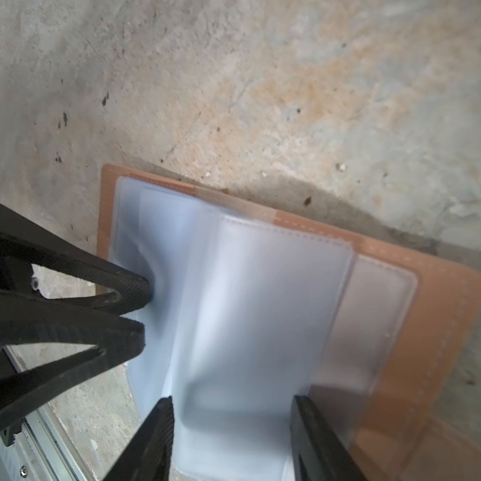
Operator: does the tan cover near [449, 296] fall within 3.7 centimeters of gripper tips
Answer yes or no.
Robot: No
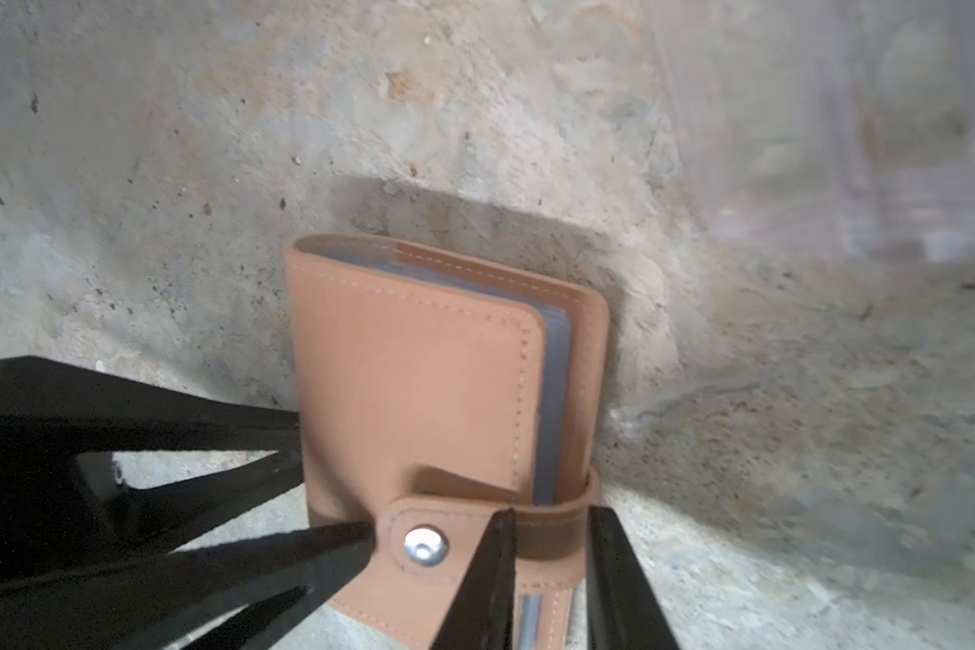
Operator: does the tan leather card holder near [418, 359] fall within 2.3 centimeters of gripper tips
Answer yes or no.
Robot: No
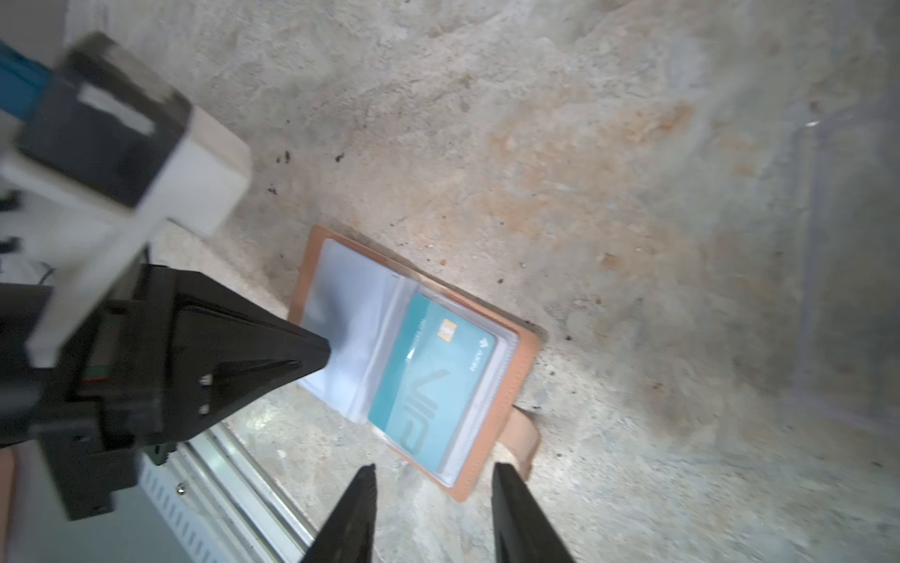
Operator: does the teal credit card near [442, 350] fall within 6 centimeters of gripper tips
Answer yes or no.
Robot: No
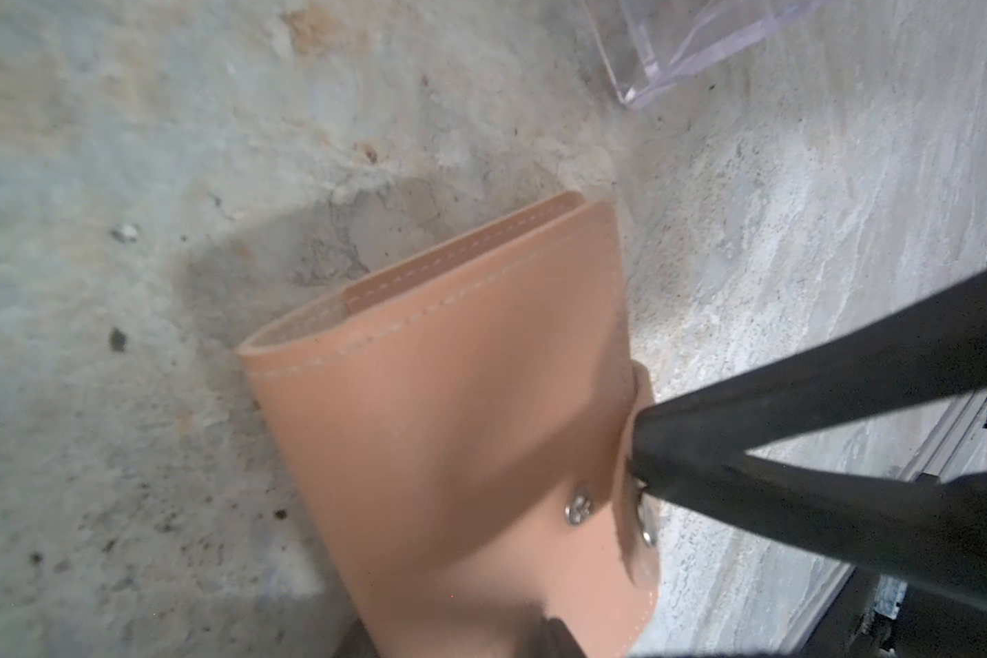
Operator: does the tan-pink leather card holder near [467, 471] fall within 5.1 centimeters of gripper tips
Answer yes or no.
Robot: Yes
